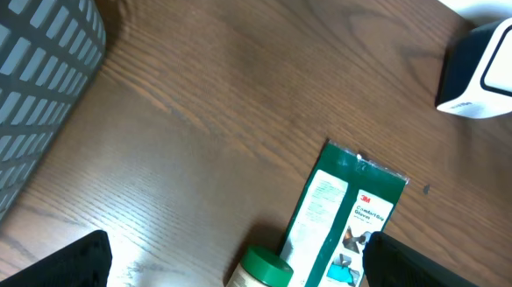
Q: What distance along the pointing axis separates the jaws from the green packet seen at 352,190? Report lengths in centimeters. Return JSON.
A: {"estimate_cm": 27.0}
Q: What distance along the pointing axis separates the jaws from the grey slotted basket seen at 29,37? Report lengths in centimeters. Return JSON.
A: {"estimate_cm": 13.0}
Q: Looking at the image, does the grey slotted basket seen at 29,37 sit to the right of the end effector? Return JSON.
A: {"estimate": false}
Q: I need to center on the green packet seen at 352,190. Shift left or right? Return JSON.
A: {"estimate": "right"}
